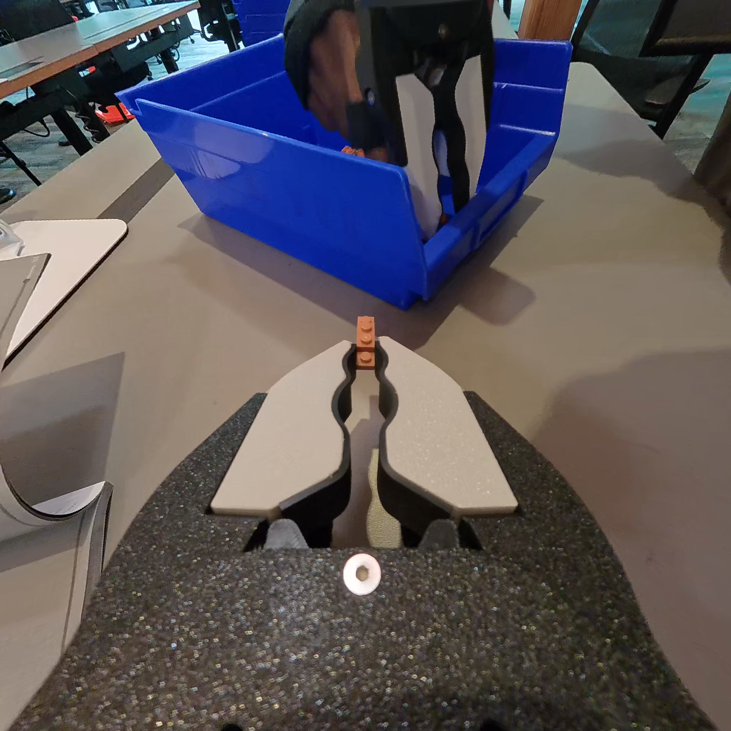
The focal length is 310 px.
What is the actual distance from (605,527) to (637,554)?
14 mm

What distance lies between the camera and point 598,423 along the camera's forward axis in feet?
0.551

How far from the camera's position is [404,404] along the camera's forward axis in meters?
0.090

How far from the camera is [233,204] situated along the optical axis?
0.870ft

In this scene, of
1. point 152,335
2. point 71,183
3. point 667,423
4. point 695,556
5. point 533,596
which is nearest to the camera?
point 533,596

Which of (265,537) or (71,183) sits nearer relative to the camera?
(265,537)

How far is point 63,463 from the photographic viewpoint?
0.596 ft

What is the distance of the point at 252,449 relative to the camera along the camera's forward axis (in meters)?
0.076

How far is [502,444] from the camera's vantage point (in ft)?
0.254

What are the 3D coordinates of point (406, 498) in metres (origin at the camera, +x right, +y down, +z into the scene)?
(0.009, 0.030, 0.069)

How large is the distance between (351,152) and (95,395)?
0.903 ft

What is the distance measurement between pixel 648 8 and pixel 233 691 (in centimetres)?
195.3

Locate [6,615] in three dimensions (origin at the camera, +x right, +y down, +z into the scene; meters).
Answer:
(-0.159, 0.111, 0.136)

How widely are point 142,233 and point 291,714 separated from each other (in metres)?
0.402

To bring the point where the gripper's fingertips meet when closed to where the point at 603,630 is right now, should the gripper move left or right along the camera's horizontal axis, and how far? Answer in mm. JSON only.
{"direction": "right", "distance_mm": 37}

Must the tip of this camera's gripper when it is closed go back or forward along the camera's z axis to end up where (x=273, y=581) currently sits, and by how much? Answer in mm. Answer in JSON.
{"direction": "back", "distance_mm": 95}

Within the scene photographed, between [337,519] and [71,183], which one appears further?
[71,183]

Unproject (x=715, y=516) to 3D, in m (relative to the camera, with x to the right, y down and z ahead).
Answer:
(0.159, 0.069, 0.139)

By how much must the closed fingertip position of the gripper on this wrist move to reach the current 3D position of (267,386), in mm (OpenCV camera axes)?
(-64, 23, 57)

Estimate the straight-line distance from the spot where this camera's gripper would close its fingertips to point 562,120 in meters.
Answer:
0.451

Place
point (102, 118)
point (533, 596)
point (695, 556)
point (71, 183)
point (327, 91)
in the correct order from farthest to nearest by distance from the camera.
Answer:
1. point (102, 118)
2. point (71, 183)
3. point (327, 91)
4. point (695, 556)
5. point (533, 596)

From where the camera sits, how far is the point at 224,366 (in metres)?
0.213

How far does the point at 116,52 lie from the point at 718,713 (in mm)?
2771

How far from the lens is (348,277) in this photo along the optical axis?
0.779ft

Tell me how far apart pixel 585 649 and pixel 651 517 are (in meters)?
0.146

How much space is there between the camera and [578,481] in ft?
0.500

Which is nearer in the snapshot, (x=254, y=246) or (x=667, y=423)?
(x=667, y=423)
